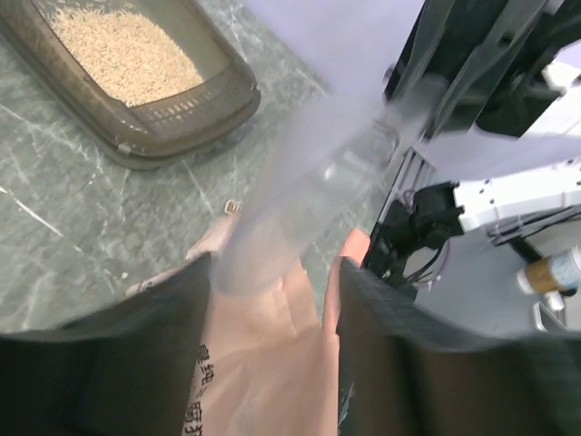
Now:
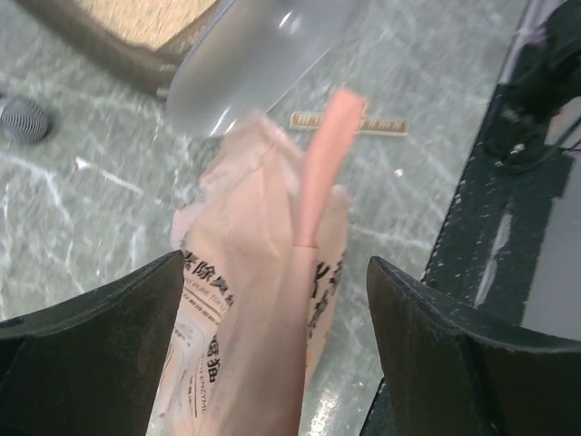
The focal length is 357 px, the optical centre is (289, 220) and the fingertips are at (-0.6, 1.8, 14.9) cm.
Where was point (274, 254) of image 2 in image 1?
[293, 336]
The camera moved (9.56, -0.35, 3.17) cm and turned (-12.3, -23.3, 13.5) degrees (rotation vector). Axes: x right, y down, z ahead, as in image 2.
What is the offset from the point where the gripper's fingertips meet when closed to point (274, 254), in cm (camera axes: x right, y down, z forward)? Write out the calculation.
Match in image 1: (293, 336)
Lens distortion: small
Without the rotation = (293, 336) rotated by (12.3, 23.3, -13.5) degrees = (463, 241)
Shift in x = 463 - 274 = 189 px
Pixels from centre = 463 - 289 = 174 px
Depth = (focal length * move right - pixels from centre * move ahead) / shift = (357 * 9.56 - 174 * 3.17) / 189 = (3412.92 - 551.58) / 189 = 2861.34 / 189 = 15.1 cm
Right of the camera = (x - centre x) * depth / focal length = (274 - 289) * 15.1 / 357 = -0.6 cm
Down from the camera = (y - centre y) * depth / focal length = (254 - 220) * 15.1 / 357 = 1.4 cm
Offset = (right, down, depth) - fingertips = (-0.6, 1.4, 15.1) - (-0.6, 1.8, 14.9) = (0.0, -0.4, 0.2) cm
Would the fingertips close on that exact spot? yes
